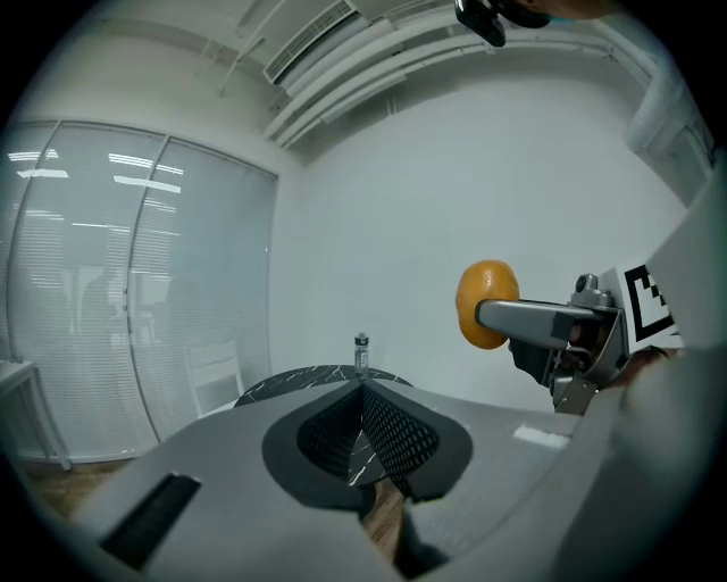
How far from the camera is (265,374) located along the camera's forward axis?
53.67 inches

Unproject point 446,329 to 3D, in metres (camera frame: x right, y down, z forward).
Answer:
(0.419, 0.188, 0.799)

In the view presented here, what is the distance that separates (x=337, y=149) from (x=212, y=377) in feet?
6.875

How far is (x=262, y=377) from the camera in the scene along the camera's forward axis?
1.341 meters

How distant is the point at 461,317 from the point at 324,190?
5.341 ft

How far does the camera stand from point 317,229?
1402 millimetres

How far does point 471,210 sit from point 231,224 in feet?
5.483

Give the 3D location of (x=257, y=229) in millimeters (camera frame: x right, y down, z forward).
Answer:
(-934, -553, 1324)

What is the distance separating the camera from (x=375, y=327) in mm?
1033

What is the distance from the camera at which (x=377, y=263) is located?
105.0 cm

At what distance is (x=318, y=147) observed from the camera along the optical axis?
1.546 m

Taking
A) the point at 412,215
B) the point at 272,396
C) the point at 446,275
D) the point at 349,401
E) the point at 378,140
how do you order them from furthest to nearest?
1. the point at 378,140
2. the point at 412,215
3. the point at 446,275
4. the point at 272,396
5. the point at 349,401

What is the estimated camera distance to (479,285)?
14.1 centimetres

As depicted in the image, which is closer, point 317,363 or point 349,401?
point 349,401

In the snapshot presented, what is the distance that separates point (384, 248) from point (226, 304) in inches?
49.26

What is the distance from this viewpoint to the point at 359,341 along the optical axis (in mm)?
804
